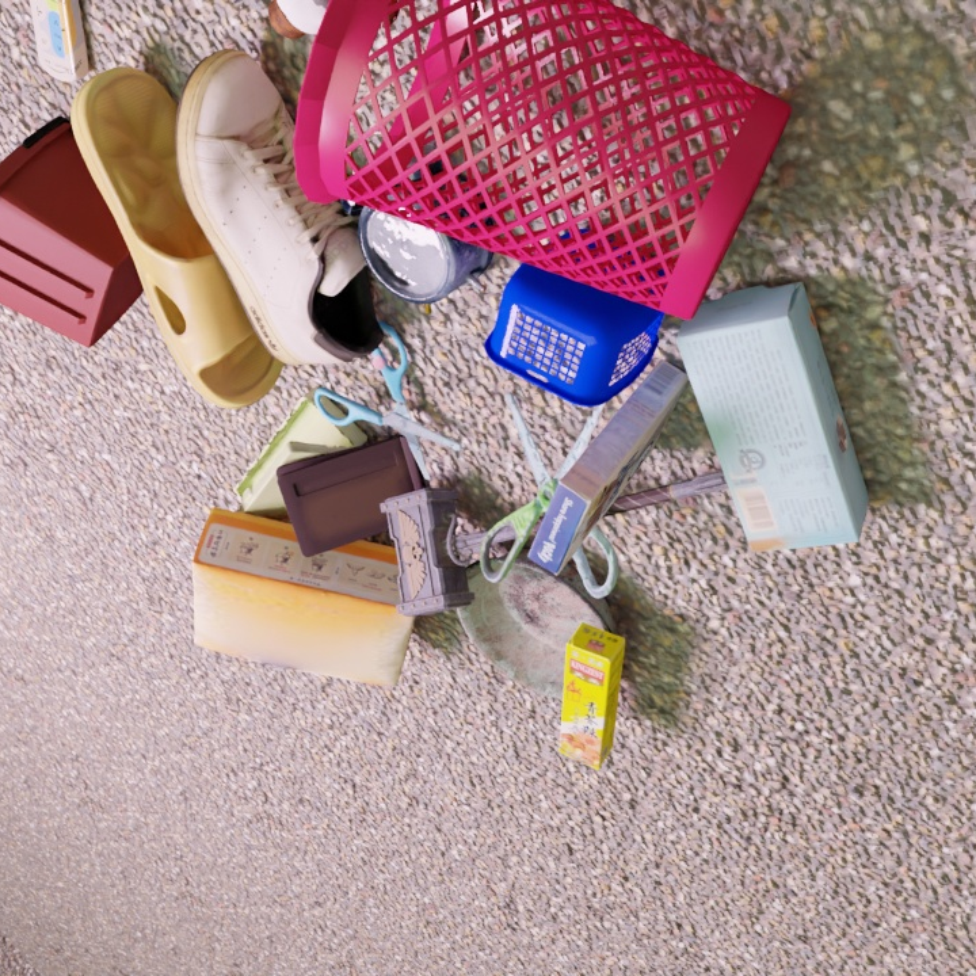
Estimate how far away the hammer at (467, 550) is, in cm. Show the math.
Opposite edges: (398, 559), (723, 486)
Real size parallel to the image plane ≈ 25.3 cm
Size in pixels = sqrt((723 - 398)^2 + (559 - 486)^2) = 333 px
Focal length ≈ 1240 px
Distance = focal length * real size / size in pixels = 1240 * 25.3 / 333 = 94.2 cm
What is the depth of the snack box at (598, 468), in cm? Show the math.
Opposite edges: (677, 367), (535, 564)
Real size parallel to the image plane ≈ 16.2 cm
Size in pixels = sqrt((677 - 535)^2 + (564 - 367)^2) = 243 px
Distance = focal length * real size / size in pixels = 1240 * 16.2 / 243 = 82.7 cm
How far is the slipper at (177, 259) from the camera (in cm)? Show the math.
Opposite edges: (106, 70), (244, 407)
Real size parallel to the image plane ≈ 27.3 cm
Size in pixels = sqrt((244 - 106)^2 + (407 - 70)^2) = 364 px
Distance = focal length * real size / size in pixels = 1240 * 27.3 / 364 = 93.0 cm
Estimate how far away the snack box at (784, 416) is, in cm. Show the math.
Opposite edges: (734, 292), (811, 547)
Real size parallel to the image plane ≈ 17.1 cm
Size in pixels = sqrt((811 - 734)^2 + (547 - 292)^2) = 266 px
Distance = focal length * real size / size in pixels = 1240 * 17.1 / 266 = 79.7 cm
